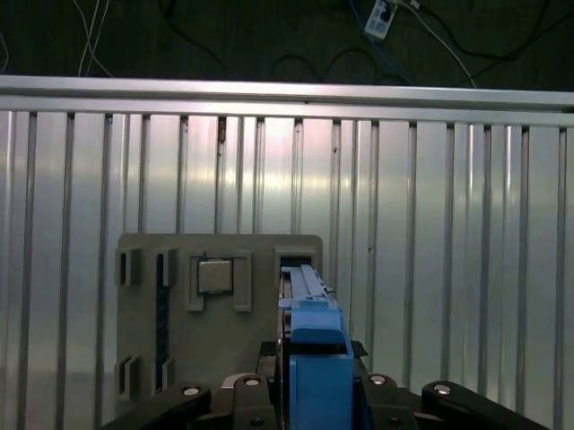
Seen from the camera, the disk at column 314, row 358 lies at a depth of 0.12 meters.
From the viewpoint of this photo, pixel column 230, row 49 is 1.22 meters away.
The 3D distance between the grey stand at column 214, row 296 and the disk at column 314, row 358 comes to 0.25 meters.
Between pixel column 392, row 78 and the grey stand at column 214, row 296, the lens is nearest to the grey stand at column 214, row 296.
